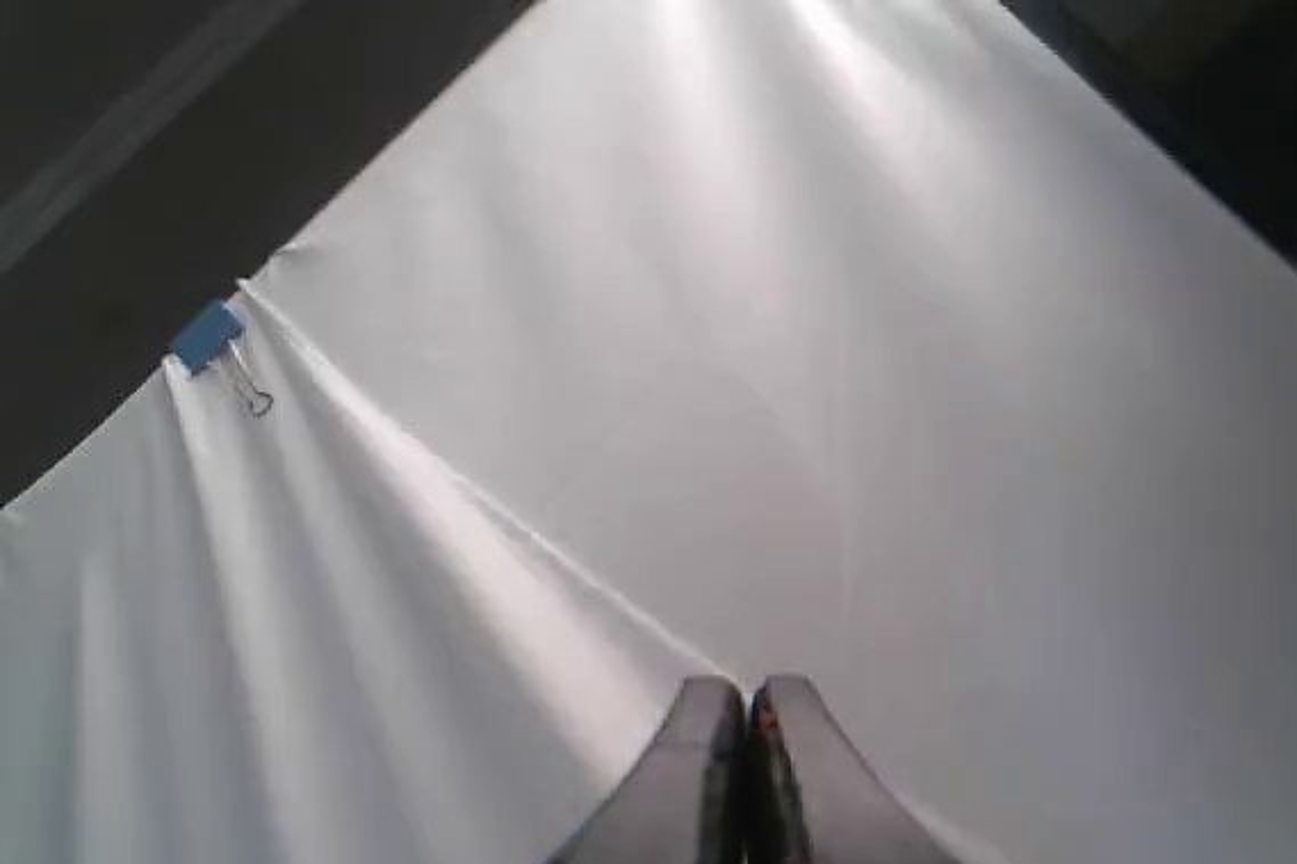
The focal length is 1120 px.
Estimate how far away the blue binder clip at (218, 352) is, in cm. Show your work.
True span ~ 8.8 cm
Opposite edges: (192, 322), (268, 410)
Apparent span = sqrt((268 - 192)**2 + (410 - 322)**2) = 116 px
Distance = focal length * true span / apparent span = 1120 * 8.8 / 116 = 85.0 cm
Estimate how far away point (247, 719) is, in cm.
80.4
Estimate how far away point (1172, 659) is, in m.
0.718
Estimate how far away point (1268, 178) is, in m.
0.775
